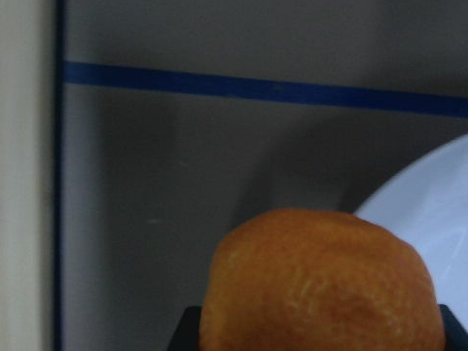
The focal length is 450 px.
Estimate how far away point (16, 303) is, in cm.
23.2
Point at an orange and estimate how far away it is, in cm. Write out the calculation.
Position in the image: (319, 307)
Opposite edges: (203, 302), (436, 302)
Span in pixels = 436 - 203 = 233 px
Real span ~ 7.2 cm
Distance from the camera = focal length * real span / span in pixels = 450 * 7.2 / 233 = 13.9 cm
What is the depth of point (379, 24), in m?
0.210
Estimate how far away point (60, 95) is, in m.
0.208
